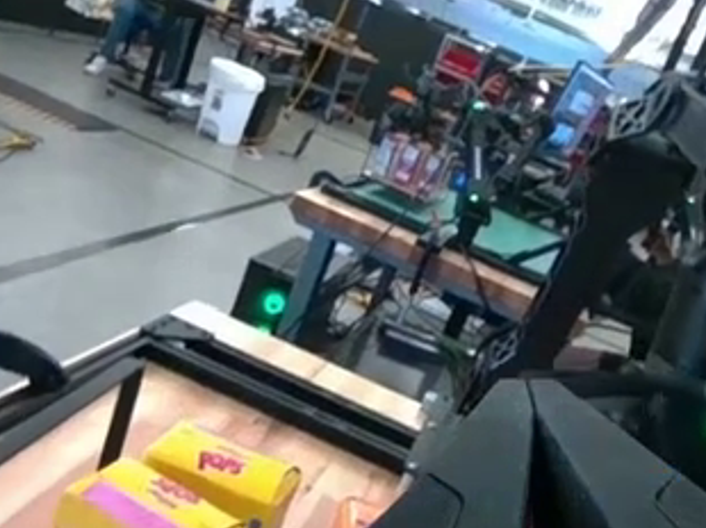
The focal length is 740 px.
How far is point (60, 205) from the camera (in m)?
3.493
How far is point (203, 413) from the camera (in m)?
0.736
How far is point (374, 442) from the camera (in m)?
0.784
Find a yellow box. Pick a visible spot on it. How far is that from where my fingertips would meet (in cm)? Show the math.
Where the fingertips would meet: at (534, 417), depth ≈ 11.0 cm
Yellow box: at (247, 483), depth ≈ 37.3 cm
Forward = object depth - fingertip depth = 37.3 - 11.0 = 26.3 cm
Right of the fingertips ≈ -12.1 cm
Down from the fingertips ≈ 8.0 cm
Total distance = √(forward² + right² + down²) = √(26.3² + (-12.1)² + 8.0²) = 30.0 cm
